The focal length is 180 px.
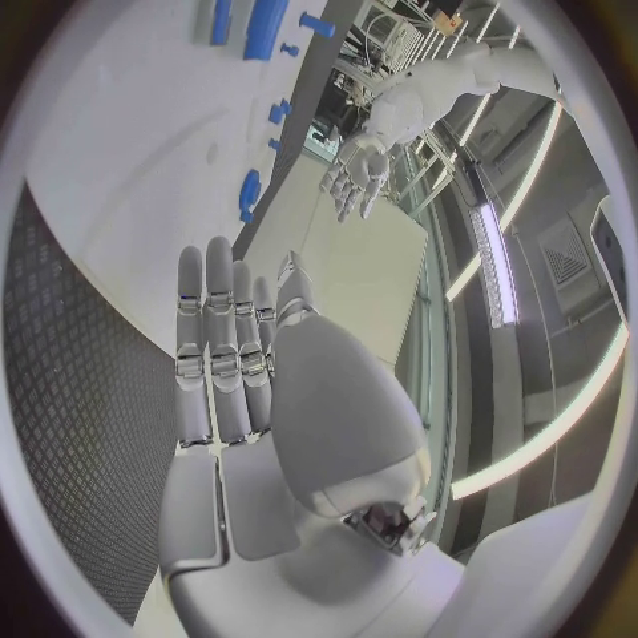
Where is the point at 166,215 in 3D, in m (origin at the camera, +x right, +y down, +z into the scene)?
(-0.119, -0.067, 0.108)

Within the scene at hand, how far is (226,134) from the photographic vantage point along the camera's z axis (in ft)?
0.43

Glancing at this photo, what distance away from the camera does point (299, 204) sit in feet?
3.47

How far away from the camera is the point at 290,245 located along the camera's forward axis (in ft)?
3.62

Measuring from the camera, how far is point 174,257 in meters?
0.14

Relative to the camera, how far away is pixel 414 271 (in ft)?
4.12

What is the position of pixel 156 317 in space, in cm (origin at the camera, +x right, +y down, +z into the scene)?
(-16.0, -0.1, 14.3)

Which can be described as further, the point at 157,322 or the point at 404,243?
the point at 404,243

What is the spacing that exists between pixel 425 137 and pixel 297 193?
941mm

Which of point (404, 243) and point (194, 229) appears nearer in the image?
point (194, 229)

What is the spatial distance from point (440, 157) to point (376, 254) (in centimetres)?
75.6

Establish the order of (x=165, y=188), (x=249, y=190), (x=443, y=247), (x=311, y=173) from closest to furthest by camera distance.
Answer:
(x=165, y=188) → (x=249, y=190) → (x=311, y=173) → (x=443, y=247)

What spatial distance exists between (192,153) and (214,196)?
0.235ft

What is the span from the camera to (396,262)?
47.95 inches

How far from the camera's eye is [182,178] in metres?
0.11

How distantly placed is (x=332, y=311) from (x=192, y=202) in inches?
43.50

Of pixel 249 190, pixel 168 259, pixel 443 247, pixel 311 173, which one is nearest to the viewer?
pixel 168 259

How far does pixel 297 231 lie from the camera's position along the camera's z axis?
109.6cm

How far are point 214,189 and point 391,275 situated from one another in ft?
4.20

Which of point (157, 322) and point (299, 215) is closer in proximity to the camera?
point (157, 322)

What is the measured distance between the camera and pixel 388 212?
1.13 m

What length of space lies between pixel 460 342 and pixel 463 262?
2.789 feet

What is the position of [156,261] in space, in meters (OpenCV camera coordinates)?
(-0.134, -0.039, 0.116)
